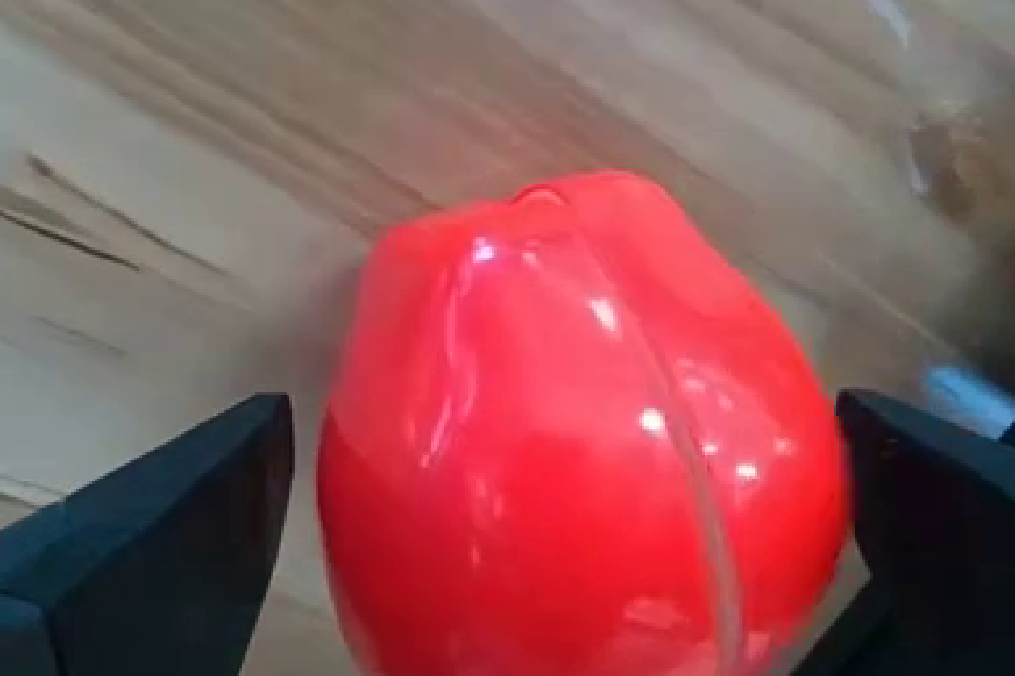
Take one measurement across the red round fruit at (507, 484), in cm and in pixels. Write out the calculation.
Physical span ≈ 5.4 cm
Edge pixels: (325, 538), (822, 392)
Span in the image = sqrt((822 - 325)^2 + (538 - 392)^2) = 518 px
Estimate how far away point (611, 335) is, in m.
0.083
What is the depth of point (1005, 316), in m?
0.144
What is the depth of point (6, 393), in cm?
10.7
